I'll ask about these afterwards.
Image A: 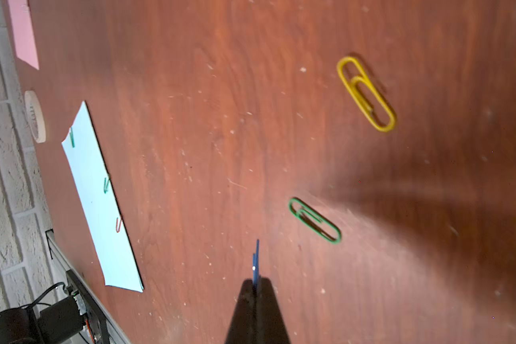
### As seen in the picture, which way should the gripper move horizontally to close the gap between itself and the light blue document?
left

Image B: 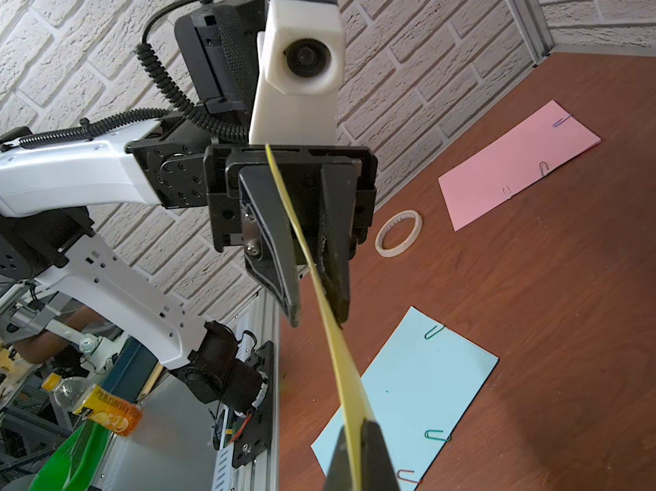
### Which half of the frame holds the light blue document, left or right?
right

